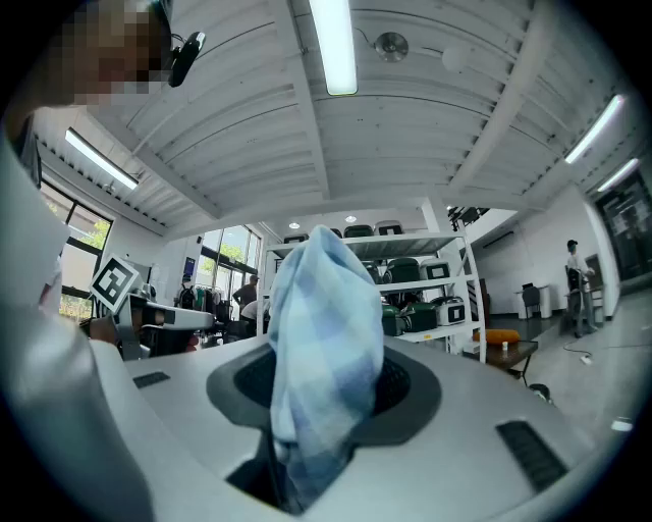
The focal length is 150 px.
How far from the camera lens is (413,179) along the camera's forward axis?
1891mm

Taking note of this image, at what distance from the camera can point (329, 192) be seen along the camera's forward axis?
2089mm

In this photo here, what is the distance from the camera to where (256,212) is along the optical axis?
2.22m

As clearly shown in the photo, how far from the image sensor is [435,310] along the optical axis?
115.3cm

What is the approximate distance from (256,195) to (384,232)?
193.6 centimetres

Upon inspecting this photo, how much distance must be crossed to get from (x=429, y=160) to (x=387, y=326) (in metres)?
2.00

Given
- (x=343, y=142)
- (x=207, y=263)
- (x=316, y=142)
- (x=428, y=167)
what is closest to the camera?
(x=316, y=142)

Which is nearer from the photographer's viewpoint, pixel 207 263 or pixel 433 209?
pixel 433 209

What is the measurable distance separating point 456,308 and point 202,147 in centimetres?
311.2

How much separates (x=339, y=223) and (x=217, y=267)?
14.525 feet

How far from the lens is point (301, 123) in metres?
1.19

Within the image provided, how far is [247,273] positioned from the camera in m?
5.60

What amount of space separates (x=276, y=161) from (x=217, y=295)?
4.20 metres

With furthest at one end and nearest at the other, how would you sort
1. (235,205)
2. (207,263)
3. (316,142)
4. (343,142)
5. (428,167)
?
(207,263), (235,205), (428,167), (343,142), (316,142)

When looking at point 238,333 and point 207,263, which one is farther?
point 207,263

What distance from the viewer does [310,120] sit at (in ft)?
3.36

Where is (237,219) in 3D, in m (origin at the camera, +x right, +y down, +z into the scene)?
(-1.450, -0.636, 2.292)

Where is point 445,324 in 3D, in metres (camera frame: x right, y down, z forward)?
(1.077, 0.598, 1.117)

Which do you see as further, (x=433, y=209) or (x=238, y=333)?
(x=433, y=209)

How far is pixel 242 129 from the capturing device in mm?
1152

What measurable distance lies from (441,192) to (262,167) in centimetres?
254.5

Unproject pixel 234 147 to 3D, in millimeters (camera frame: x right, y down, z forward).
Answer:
(-1001, -1219, 1325)

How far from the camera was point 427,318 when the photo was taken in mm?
1137
